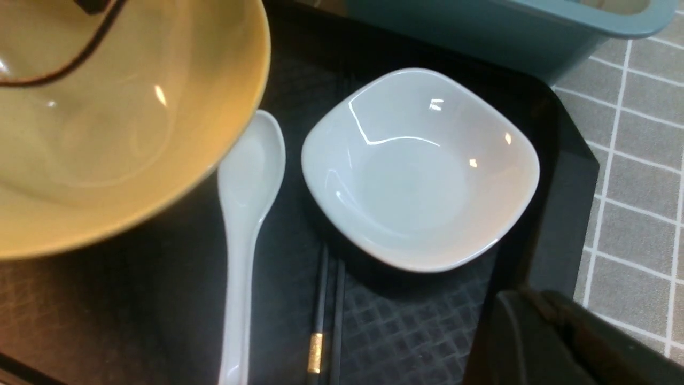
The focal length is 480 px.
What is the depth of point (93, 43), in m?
0.303
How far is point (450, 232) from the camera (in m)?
0.297
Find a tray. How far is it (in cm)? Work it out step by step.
Position in the image: (113, 306)
Edges: (279, 194), (589, 209)
Size in pixels = sqrt((589 - 279)^2 + (209 - 194)^2) = 310 px
Actual size: about 19.2 cm
Distance from the camera = focal length * actual size / size in pixels = 480 * 19.2 / 310 = 29.7 cm
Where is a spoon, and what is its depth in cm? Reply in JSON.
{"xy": [253, 164], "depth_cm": 32.2}
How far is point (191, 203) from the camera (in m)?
0.316
